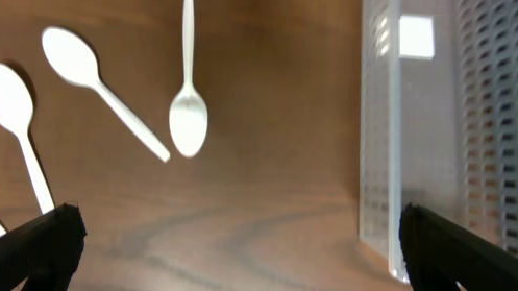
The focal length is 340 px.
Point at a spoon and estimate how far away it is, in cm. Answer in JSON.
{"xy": [70, 55], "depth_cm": 33.4}
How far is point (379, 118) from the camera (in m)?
0.298
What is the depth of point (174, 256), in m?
0.314
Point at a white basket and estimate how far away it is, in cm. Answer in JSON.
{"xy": [459, 159], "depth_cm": 34.0}
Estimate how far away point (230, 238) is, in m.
0.320
